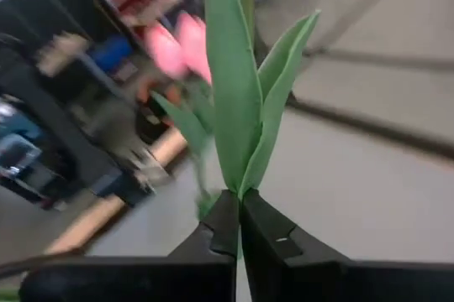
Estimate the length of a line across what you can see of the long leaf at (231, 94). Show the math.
Real size ≈ 1.7 cm
Opposite edges: (214, 96), (260, 92)
Size in pixels = √((260 − 214)² + (96 − 92)²) = 46 px
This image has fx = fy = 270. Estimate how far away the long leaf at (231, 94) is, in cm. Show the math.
Depth = focal length × real size ÷ size in pixels = 270 × 1.7 ÷ 46 = 10.0 cm
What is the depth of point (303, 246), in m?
0.063
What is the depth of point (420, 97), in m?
1.428
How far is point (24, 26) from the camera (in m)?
3.222
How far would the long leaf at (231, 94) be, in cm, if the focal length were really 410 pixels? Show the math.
Depth = focal length × real size ÷ size in pixels = 410 × 1.7 ÷ 46 = 15.2 cm
